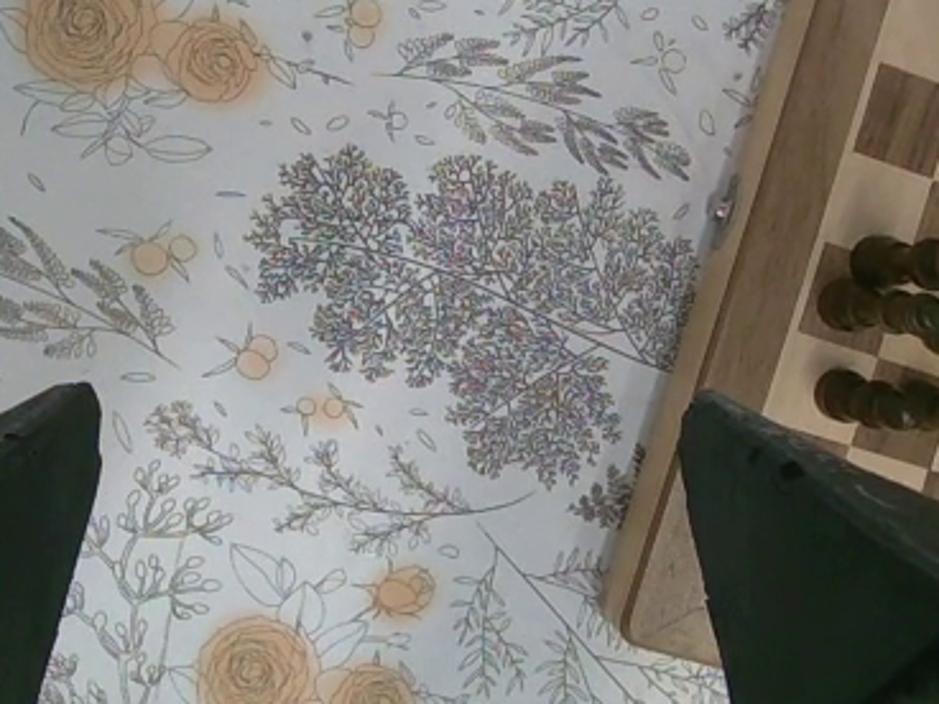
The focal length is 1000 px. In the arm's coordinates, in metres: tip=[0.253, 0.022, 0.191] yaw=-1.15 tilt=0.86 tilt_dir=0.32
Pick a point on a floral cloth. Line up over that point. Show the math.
Floral cloth: at (236, 39)
Going straight down, the gripper lands at: (322, 327)
Error right in the picture ~ -0.030 m
Error up in the picture ~ 0.093 m
Picture right, in the arm's axes = (cos(yaw), sin(yaw)) = (cos(-1.15), sin(-1.15)) = (0.408, -0.913)
Picture up, in the arm's axes = (-sin(yaw), cos(yaw)) = (0.913, 0.408)
Move = error right * picture right + error up * picture up = -0.030 * (0.408, -0.913) + 0.093 * (0.913, 0.408) = (0.073, 0.065) m
Goal = tip + move = (0.253, 0.022) + (0.073, 0.065) = (0.326, 0.087) m
Length of the move = sqrt(0.073**2 + 0.065**2) = 0.098 m
Already lined up (within 0.02 m)? 0.098 >= 0.02, so no
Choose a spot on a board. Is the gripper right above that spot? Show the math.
Board: at (907, 126)
Going straight down, the gripper lands at: (322, 327)
Error right in the picture ~ 0.190 m
Error up in the picture ~ 0.069 m
Picture right, in the arm's axes = (cos(yaw), sin(yaw)) = (cos(-1.15), sin(-1.15)) = (0.408, -0.913)
Picture up, in the arm's axes = (-sin(yaw), cos(yaw)) = (0.913, 0.408)
Move = error right * picture right + error up * picture up = 0.190 * (0.408, -0.913) + 0.069 * (0.913, 0.408) = (0.141, -0.145) m
Goal = tip + move = (0.253, 0.022) + (0.141, -0.145) = (0.394, -0.123) m
Length of the move = sqrt(0.141**2 + (-0.145)**2) = 0.202 m
Lined up (within 0.02 m)? 0.202 >= 0.02, so no
